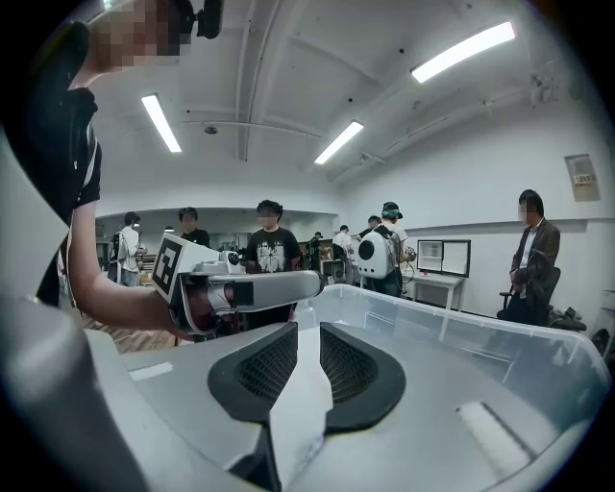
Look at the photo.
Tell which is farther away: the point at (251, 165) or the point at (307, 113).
point at (251, 165)
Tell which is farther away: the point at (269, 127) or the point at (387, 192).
point at (387, 192)
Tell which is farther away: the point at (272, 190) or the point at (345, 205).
point at (345, 205)
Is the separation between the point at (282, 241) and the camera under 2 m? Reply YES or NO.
YES.
